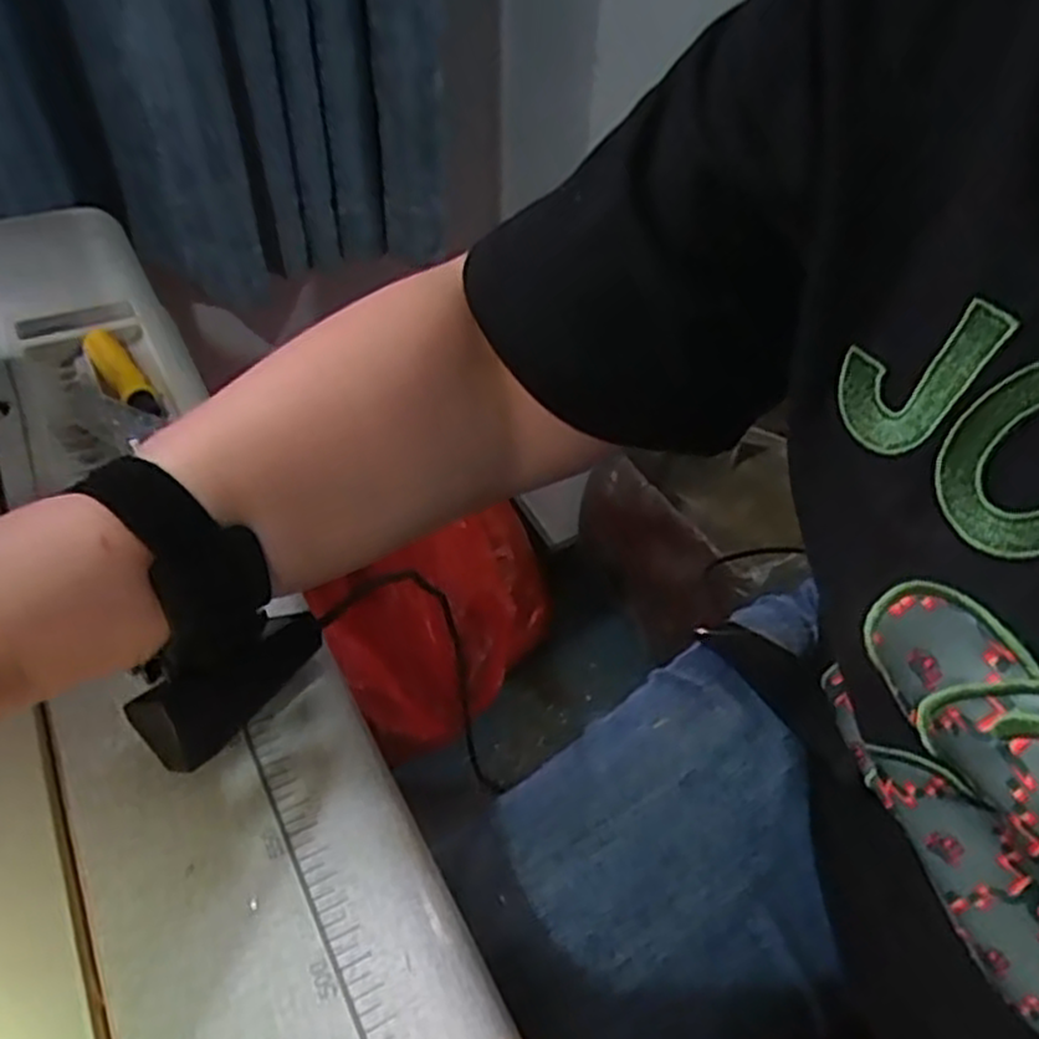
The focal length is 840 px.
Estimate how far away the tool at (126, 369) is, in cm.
49.2
